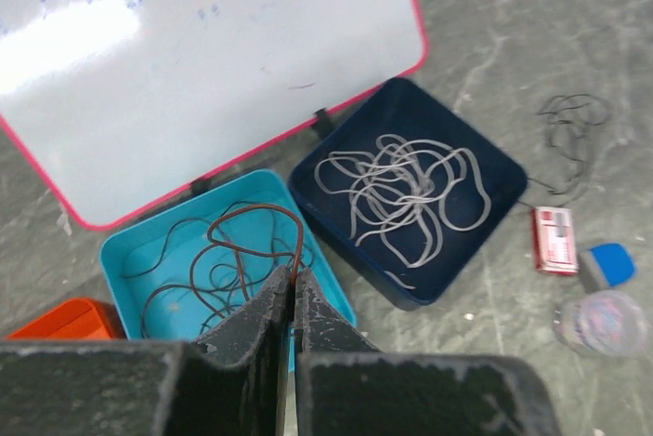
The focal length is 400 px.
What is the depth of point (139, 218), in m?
0.43
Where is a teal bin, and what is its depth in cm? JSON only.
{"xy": [144, 267], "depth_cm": 41.2}
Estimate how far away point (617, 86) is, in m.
0.51
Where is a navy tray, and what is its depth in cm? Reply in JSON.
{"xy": [401, 112], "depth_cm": 47.0}
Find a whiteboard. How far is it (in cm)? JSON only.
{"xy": [137, 90], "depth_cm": 37.0}
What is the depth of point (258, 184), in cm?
41.7
